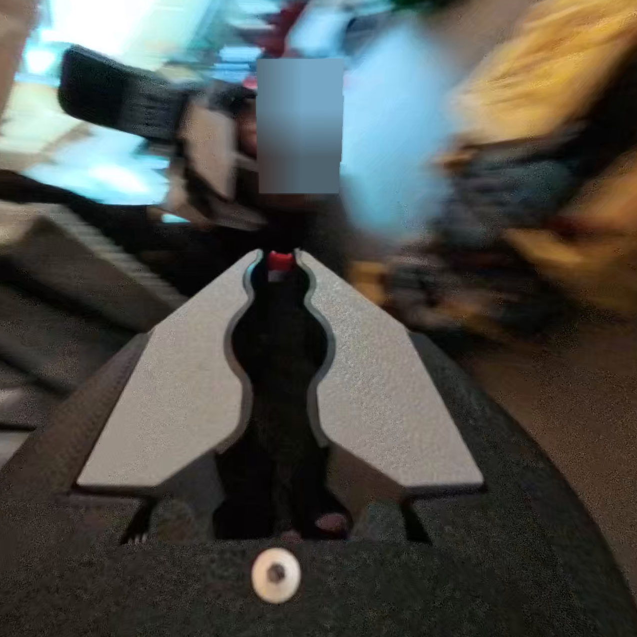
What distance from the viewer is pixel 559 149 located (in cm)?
16.6

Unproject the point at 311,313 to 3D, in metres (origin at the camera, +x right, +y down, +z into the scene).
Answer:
(-0.003, -0.002, 0.103)

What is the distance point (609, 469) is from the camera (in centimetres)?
14.2

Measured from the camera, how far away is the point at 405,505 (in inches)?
2.57

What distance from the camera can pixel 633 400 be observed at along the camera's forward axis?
146mm

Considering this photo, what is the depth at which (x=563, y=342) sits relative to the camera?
17.3 cm

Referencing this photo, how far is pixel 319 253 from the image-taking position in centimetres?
35.7

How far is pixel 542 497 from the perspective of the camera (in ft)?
0.220

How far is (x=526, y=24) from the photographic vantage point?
30.3 centimetres

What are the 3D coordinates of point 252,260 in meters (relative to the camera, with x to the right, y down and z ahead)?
(-0.021, -0.019, 0.122)

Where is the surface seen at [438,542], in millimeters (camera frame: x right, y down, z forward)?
(16, 31, 60)

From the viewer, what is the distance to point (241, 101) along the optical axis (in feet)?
0.783
